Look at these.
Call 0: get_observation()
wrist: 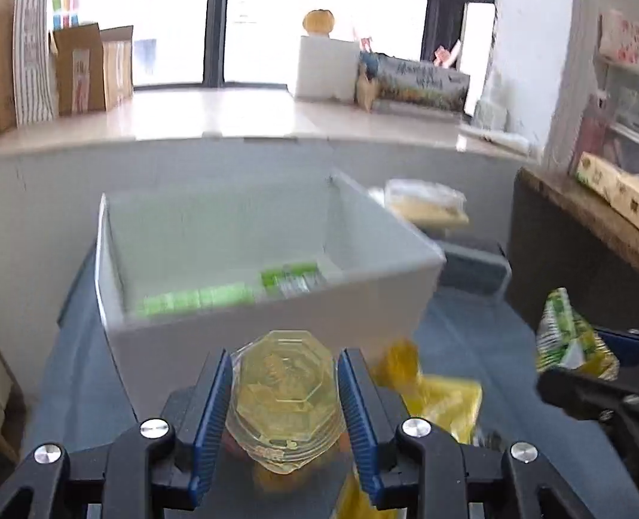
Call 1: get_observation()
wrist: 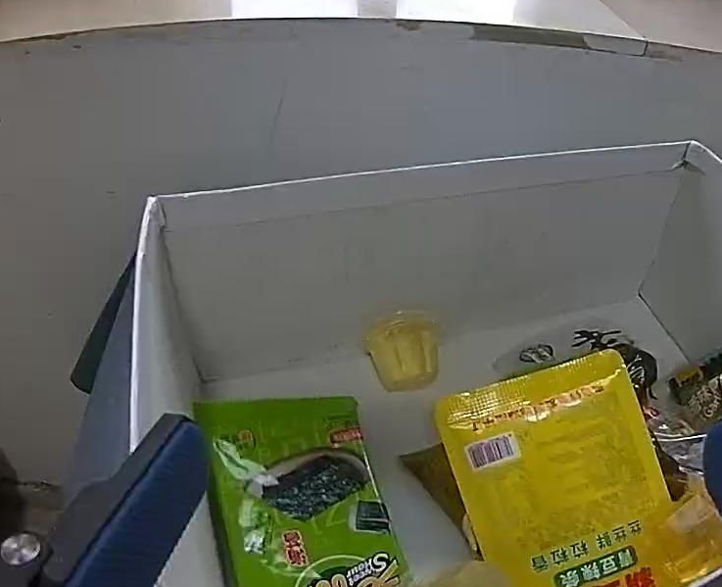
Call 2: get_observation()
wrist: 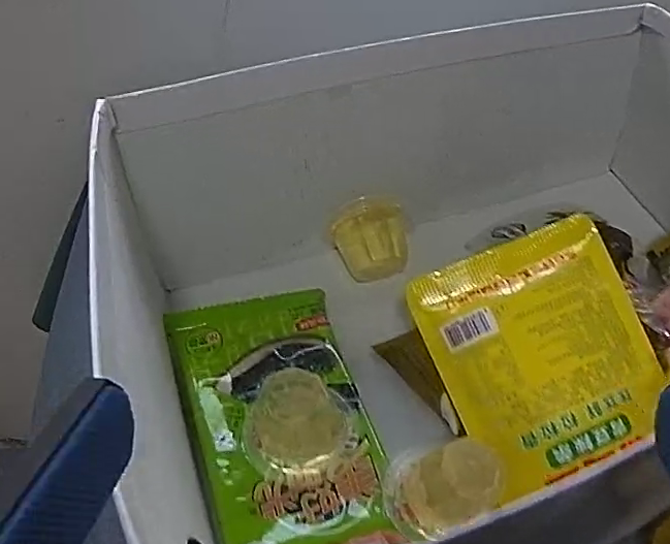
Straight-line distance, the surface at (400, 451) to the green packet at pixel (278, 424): 5.2 cm.
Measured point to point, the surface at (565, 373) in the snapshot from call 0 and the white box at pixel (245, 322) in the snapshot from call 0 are 19.8 cm apart.
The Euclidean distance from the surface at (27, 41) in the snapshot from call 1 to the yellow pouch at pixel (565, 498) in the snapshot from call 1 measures 46.3 cm.
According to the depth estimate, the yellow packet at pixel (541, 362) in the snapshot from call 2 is 23.9 cm from the camera.
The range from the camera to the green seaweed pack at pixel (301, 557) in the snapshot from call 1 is 22.5 cm.
